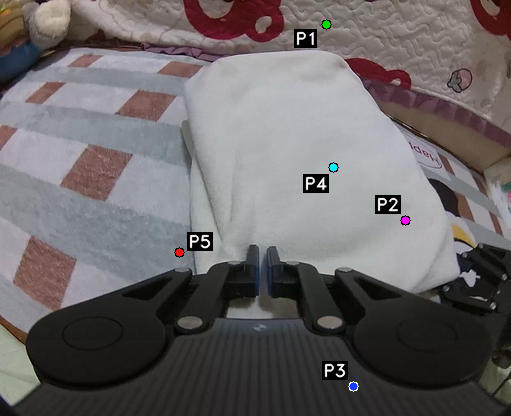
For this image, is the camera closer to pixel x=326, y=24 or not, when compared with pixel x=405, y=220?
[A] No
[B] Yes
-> A
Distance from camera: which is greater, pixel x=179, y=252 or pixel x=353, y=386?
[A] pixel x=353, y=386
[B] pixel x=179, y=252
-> B
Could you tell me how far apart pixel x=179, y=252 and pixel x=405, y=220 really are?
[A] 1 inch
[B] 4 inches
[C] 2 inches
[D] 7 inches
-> D
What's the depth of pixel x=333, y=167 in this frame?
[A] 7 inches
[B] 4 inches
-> A
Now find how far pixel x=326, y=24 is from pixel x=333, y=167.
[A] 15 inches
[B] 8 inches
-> A
